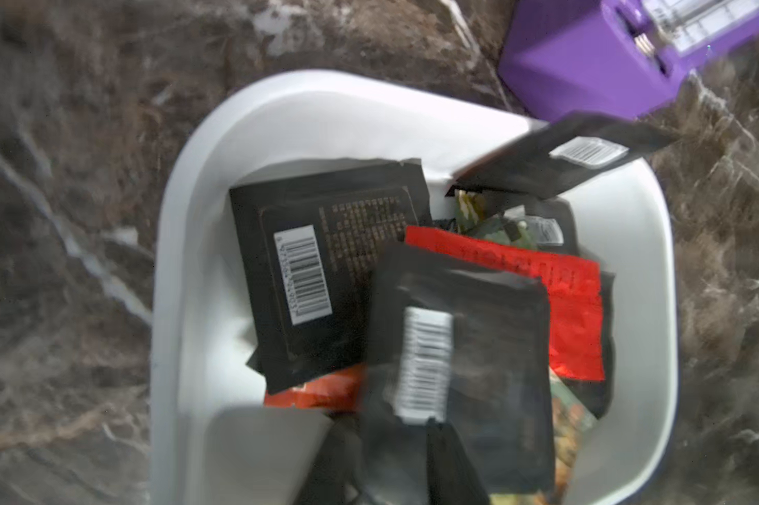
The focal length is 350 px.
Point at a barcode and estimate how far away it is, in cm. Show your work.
Location: (300, 259)
Endpoints: (292, 229), (312, 319)
Size in the image = √((312 − 292)² + (319 − 229)²) = 92 px
True size ≈ 3.5 cm
Distance from the camera = focal length × true size / size in the image = 350 × 3.5 / 92 = 13.3 cm
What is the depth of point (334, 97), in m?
0.113
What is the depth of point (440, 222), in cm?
19.3
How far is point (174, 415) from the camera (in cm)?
8.5
